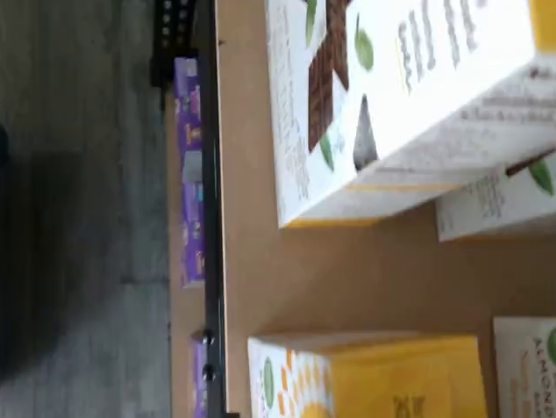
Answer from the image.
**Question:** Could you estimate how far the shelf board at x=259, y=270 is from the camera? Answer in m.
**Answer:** 0.276

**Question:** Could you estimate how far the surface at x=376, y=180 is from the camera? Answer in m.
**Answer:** 0.184

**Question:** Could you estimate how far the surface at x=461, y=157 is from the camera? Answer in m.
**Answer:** 0.162

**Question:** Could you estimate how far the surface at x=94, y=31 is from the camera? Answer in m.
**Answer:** 1.039

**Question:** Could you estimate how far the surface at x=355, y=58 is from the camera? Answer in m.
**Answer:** 0.172

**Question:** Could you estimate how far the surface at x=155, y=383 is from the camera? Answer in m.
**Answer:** 0.930

